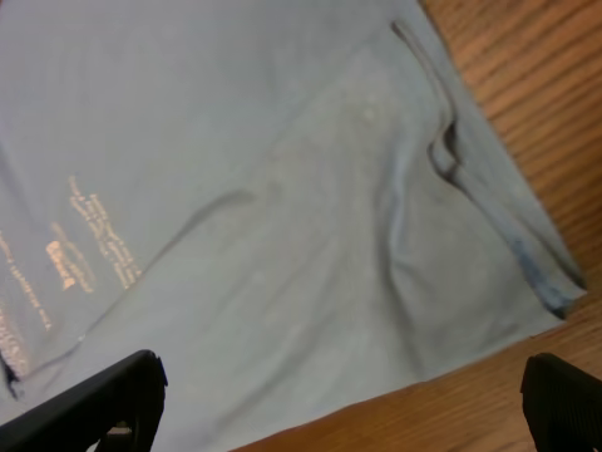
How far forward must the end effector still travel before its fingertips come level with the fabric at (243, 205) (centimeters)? The fabric at (243, 205): 15.4 cm.
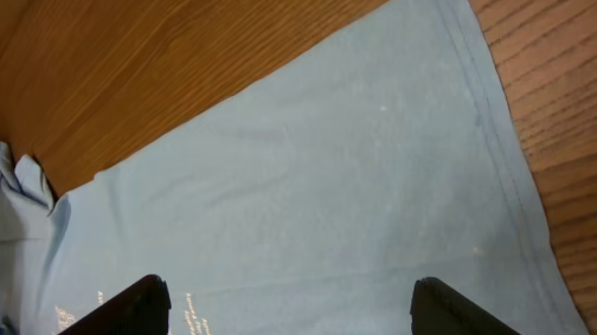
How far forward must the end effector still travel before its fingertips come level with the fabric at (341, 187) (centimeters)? The fabric at (341, 187): 14.5 cm.
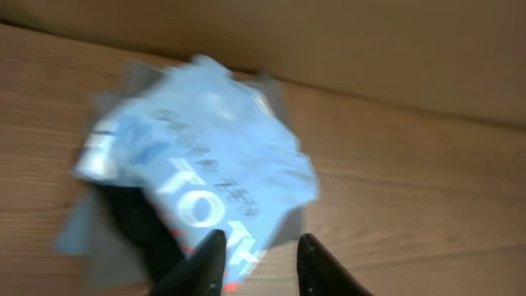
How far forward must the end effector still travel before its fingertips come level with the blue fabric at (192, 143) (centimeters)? The blue fabric at (192, 143): 16.4 cm.
